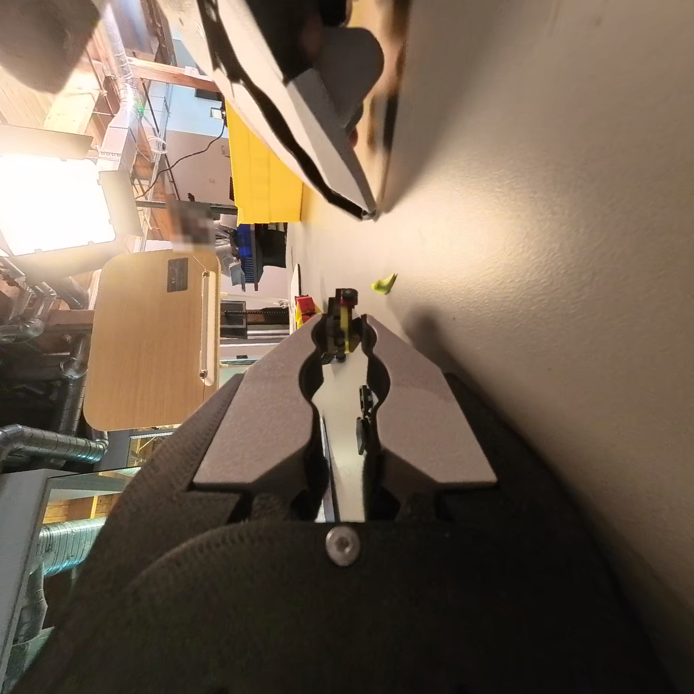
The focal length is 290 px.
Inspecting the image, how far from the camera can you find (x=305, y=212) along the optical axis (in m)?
0.444

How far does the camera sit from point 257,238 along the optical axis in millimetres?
2367

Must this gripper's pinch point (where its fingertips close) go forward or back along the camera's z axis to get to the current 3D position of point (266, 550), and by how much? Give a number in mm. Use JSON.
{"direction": "back", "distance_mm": 103}

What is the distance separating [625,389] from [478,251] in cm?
5.3

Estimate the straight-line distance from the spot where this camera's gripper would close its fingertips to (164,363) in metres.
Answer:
0.496

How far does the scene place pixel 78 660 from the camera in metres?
0.040

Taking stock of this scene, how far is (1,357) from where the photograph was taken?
2605mm

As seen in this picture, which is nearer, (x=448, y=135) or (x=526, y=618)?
(x=526, y=618)

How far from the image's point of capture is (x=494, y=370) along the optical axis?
8.4 cm

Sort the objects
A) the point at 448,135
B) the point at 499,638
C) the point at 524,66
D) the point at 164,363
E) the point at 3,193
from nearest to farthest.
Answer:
the point at 499,638, the point at 524,66, the point at 448,135, the point at 164,363, the point at 3,193

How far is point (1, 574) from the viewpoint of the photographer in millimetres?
1911

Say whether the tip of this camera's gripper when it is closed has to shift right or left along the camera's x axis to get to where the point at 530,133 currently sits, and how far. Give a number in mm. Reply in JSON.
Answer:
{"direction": "right", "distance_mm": 45}

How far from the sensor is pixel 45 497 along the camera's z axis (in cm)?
215.9

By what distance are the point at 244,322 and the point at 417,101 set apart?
2472mm

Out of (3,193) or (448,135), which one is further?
(3,193)

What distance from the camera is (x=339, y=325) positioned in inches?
5.15

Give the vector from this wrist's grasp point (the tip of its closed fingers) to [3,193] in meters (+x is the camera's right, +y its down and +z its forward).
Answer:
(-0.744, -0.316, 0.479)

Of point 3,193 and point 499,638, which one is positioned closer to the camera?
point 499,638

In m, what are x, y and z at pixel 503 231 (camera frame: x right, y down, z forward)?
(0.043, -0.032, 0.080)

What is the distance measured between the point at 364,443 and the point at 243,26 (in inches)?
7.98

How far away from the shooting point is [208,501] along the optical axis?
60 mm

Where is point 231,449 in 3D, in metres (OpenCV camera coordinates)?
(-0.028, 0.025, 0.071)

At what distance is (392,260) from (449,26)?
0.083 meters

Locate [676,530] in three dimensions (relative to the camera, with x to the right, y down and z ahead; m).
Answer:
(0.053, 0.030, 0.047)

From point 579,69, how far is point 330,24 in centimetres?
13.1

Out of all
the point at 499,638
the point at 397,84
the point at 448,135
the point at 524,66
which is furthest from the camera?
the point at 397,84

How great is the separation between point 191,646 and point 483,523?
5.1 centimetres
